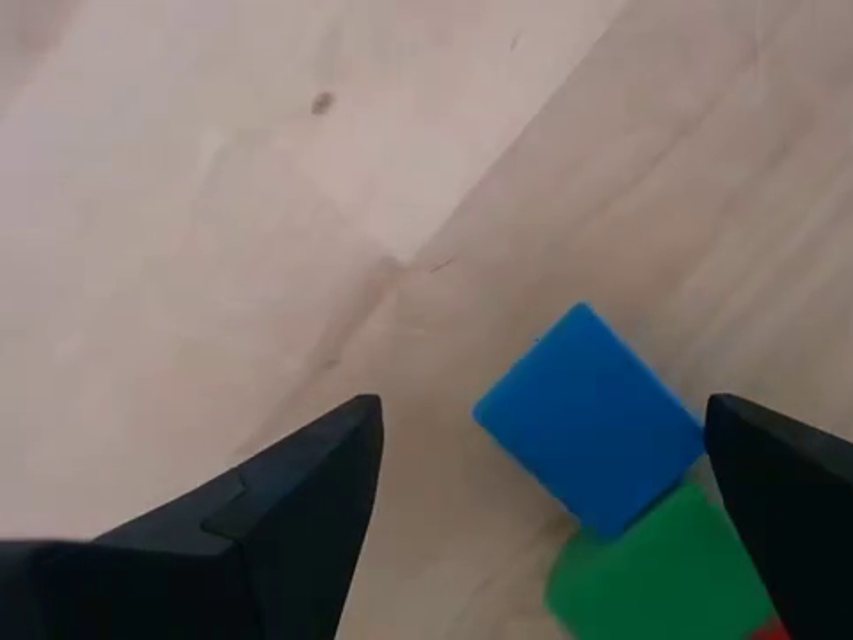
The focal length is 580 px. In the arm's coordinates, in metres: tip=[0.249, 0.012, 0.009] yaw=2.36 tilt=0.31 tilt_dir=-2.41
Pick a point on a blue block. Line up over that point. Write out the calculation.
Blue block: at (581, 411)
Spot straight below the gripper: (538, 424)
Offset right in the image ~ 0.008 m
Offset up in the image ~ 0.002 m
Image right, in the arm's axes = (cos(yaw), sin(yaw)) = (cos(2.36), sin(2.36)) = (-0.710, 0.704)
Image up, in the arm's axes = (-sin(yaw), cos(yaw)) = (-0.704, -0.710)
Move = offset right * image right + offset up * image up = 0.008 * (-0.710, 0.704) + 0.002 * (-0.704, -0.710) = (-0.007, 0.004) m
Target = tip + move = (0.249, 0.012) + (-0.007, 0.004) = (0.242, 0.016) m
Length of the move = sqrt((-0.007)**2 + 0.004**2) = 0.008 m
Already lined up (within 0.02 m)? 0.008 < 0.02, so yes
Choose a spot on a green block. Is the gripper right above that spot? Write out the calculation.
Green block: at (665, 585)
Spot straight below the gripper: (538, 424)
Offset right in the image ~ 0.024 m
Offset up in the image ~ -0.031 m
Image right, in the arm's axes = (cos(yaw), sin(yaw)) = (cos(2.36), sin(2.36)) = (-0.710, 0.704)
Image up, in the arm's axes = (-sin(yaw), cos(yaw)) = (-0.704, -0.710)
Move = offset right * image right + offset up * image up = 0.024 * (-0.710, 0.704) + (-0.031) * (-0.704, -0.710) = (0.005, 0.039) m
Target = tip + move = (0.249, 0.012) + (0.005, 0.039) = (0.254, 0.051) m
Length of the move = sqrt(0.005**2 + 0.039**2) = 0.039 m
Lined up (within 0.02 m)? 0.039 >= 0.02, so no
